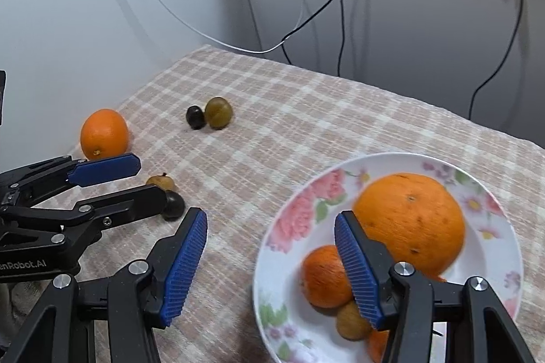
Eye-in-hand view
**Question:** How wide do my fingers need to spread to hold the dark fruit at pixel (218, 110) in millimeters? Roughly is fine. Number only.
**Answer:** 34

